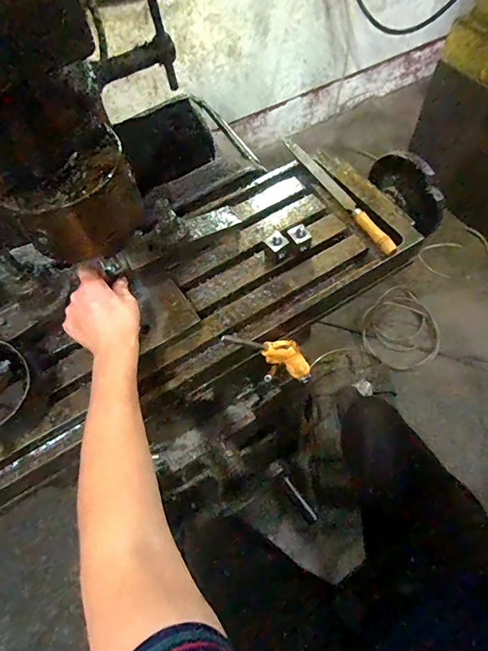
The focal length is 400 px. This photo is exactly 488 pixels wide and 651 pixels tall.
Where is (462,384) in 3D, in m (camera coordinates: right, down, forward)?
(0.765, 0.206, 1.388)

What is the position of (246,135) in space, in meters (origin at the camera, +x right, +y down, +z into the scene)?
(0.011, -0.895, 1.868)

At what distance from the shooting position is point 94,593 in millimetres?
253

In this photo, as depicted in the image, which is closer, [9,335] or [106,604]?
[106,604]

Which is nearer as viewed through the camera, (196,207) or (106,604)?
(106,604)

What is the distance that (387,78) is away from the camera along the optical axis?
6.711ft

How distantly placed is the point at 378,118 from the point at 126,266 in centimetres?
215.7

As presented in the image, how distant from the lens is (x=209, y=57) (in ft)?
4.937

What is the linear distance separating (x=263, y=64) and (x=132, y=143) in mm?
1275

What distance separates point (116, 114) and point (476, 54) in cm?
133.7

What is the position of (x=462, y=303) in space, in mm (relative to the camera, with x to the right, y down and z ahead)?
(829, -83, 1505)

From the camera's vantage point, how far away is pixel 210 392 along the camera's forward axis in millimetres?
528

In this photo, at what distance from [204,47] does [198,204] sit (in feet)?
4.015

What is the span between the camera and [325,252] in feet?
1.803

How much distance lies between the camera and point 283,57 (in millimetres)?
1715

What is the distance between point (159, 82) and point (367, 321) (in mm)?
1201

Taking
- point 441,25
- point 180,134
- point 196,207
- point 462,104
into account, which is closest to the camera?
point 196,207

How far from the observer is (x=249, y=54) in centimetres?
158.6

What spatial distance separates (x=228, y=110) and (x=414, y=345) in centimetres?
125.3

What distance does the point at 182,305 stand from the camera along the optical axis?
1.667 ft

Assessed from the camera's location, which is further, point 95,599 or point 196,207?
point 196,207

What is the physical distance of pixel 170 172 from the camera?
29.22 inches

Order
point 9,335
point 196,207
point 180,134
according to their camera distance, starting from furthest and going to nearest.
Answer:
point 180,134 → point 196,207 → point 9,335
